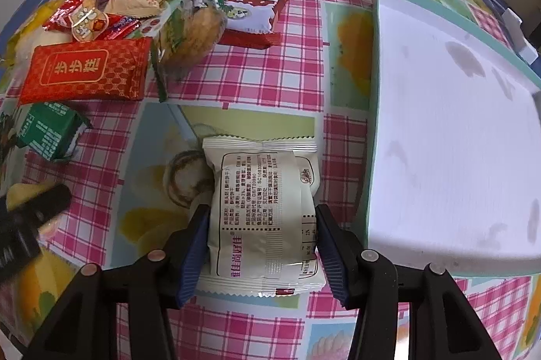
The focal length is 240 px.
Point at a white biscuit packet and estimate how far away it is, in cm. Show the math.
Position in the image: (263, 220)
Edges: (210, 215), (314, 217)
Size in pixels = sqrt((314 - 210)^2 + (217 - 215)^2) = 104 px
Actual size: about 4.8 cm
Depth = focal length * actual size / size in pixels = 240 * 4.8 / 104 = 11.1 cm
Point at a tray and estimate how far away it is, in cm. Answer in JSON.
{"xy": [442, 142], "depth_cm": 12.9}
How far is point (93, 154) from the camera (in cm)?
13.7
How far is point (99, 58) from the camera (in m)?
0.138
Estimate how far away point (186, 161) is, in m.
0.134
